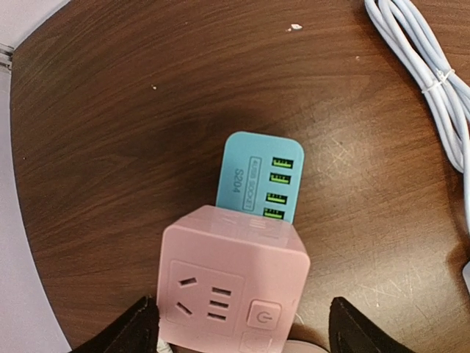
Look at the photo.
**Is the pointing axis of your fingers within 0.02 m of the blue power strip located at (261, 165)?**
No

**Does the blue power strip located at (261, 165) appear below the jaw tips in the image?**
No

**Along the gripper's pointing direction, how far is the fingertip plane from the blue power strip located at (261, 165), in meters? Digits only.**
0.077

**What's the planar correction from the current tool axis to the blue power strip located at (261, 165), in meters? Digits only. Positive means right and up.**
[0.010, 0.036]

